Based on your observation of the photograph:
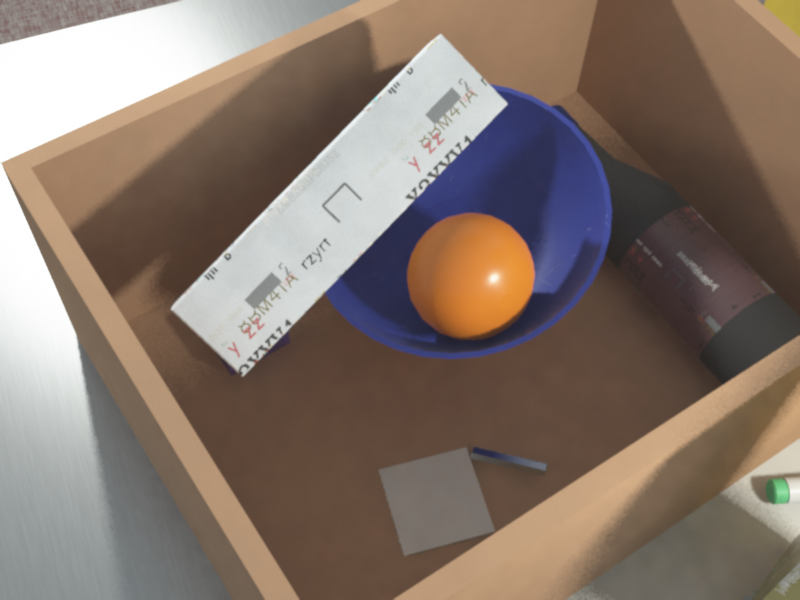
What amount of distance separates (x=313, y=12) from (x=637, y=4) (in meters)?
0.263

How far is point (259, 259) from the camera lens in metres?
0.552

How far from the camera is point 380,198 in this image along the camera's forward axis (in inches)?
21.99

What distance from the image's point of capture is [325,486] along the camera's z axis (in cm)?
64.9

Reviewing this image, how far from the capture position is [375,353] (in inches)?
27.39

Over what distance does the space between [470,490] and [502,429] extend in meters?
0.045

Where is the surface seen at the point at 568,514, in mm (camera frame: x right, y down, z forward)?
(70, 89, 467)

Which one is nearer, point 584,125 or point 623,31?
point 623,31

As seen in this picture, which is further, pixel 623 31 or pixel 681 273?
pixel 623 31

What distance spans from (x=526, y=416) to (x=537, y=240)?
0.365 ft

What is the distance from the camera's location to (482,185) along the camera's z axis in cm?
65.4

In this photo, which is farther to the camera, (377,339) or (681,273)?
(681,273)

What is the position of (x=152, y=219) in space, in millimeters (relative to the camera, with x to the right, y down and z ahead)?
(-141, -46, 641)

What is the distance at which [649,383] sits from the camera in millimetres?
690

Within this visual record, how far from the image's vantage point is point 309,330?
703 mm

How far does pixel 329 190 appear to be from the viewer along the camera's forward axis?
0.554 metres

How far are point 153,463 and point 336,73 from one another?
246 mm
